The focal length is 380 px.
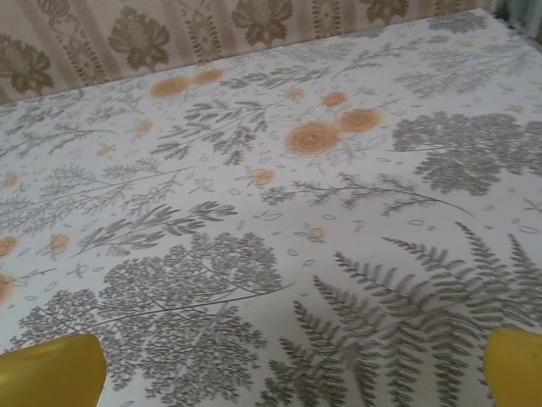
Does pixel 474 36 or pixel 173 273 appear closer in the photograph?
pixel 173 273

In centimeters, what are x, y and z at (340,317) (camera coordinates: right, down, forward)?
(3.5, 5.7, 19.1)

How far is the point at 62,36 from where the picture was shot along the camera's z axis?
432mm

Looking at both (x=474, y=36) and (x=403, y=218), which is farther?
(x=474, y=36)

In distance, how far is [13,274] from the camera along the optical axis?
0.254m

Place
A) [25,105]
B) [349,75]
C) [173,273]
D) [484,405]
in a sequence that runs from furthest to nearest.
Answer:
1. [25,105]
2. [349,75]
3. [173,273]
4. [484,405]

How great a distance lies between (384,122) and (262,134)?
0.097 m

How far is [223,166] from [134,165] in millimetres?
77

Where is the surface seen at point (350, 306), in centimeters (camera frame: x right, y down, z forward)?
(4.1, 5.3, 19.4)

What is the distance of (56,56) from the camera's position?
1.465 feet

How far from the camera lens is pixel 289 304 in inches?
7.93

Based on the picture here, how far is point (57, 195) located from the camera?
304mm

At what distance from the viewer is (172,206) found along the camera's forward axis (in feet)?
0.889

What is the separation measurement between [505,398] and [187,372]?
0.144 metres

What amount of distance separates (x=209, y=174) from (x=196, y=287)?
97 mm

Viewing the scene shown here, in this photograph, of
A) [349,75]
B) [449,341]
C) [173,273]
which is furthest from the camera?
[349,75]

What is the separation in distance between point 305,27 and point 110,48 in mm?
225

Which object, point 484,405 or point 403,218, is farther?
point 403,218

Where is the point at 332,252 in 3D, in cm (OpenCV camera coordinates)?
(3.6, 2.8, 21.9)

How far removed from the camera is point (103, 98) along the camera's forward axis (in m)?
0.406

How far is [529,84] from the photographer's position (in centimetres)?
29.2

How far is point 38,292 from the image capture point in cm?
24.0

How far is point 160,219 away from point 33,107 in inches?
10.40
